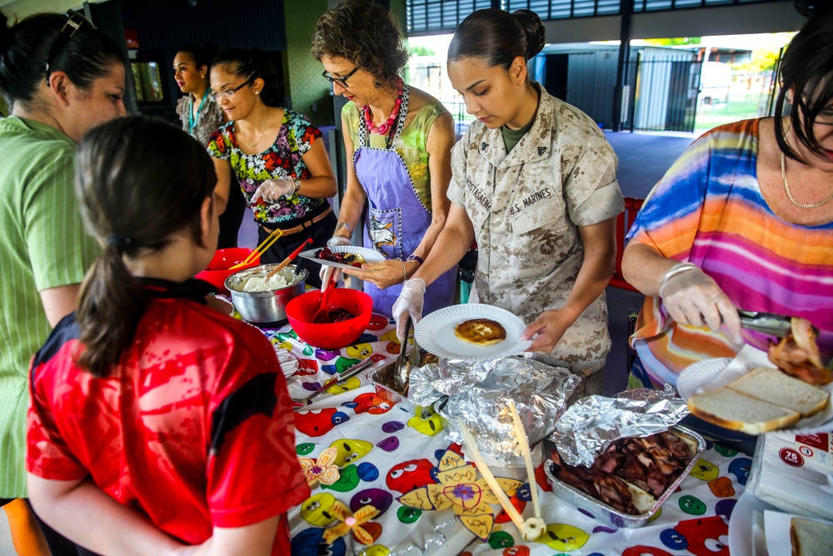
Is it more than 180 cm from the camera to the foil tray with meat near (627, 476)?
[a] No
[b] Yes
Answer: [a] No
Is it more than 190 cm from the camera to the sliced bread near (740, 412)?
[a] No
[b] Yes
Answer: [a] No
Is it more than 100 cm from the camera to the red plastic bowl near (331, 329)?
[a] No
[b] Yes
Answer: [b] Yes
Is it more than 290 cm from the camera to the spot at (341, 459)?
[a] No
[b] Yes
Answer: [a] No
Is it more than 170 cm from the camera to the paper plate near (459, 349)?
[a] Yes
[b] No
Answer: [b] No
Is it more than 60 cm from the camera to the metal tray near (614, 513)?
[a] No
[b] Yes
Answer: [b] Yes
